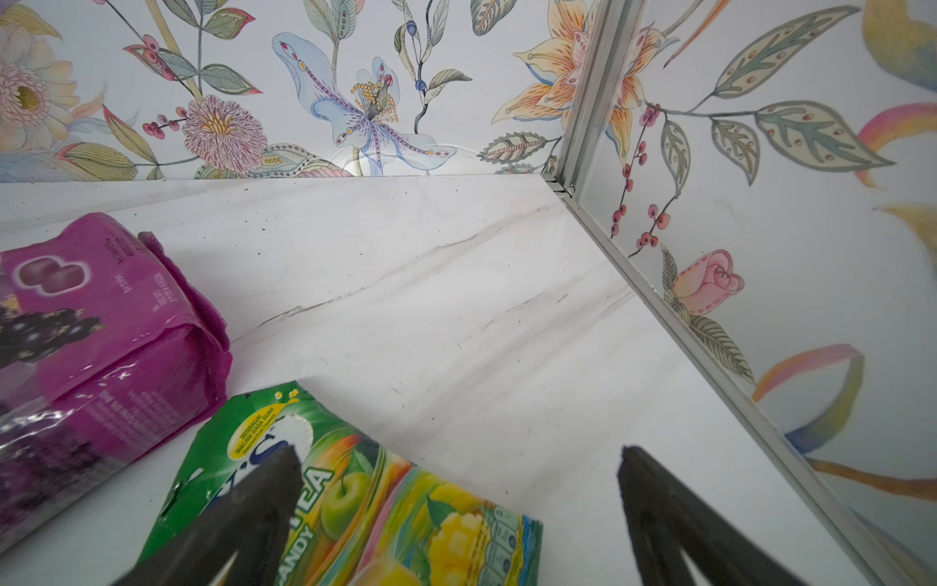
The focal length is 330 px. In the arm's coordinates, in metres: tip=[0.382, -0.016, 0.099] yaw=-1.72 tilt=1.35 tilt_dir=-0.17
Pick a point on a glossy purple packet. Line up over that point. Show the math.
Glossy purple packet: at (115, 355)
Going straight down, the gripper lands at: (442, 535)
Error right in the picture ≈ -0.147 m
Error up in the picture ≈ 0.052 m
Picture right, in the arm's axes = (cos(yaw), sin(yaw)) = (cos(-1.72), sin(-1.72)) = (-0.149, -0.989)
Picture up, in the arm's axes = (-sin(yaw), cos(yaw)) = (0.989, -0.149)
Move = error right × picture right + error up × picture up = -0.147 × (-0.149, -0.989) + 0.052 × (0.989, -0.149) = (0.073, 0.138) m
Goal = tip + move = (0.382, -0.016) + (0.073, 0.138) = (0.455, 0.122) m
Length of the move = √(0.073² + 0.138²) = 0.156 m
Lined up before moving (within 0.02 m)? 0.156 ≥ 0.02, so no
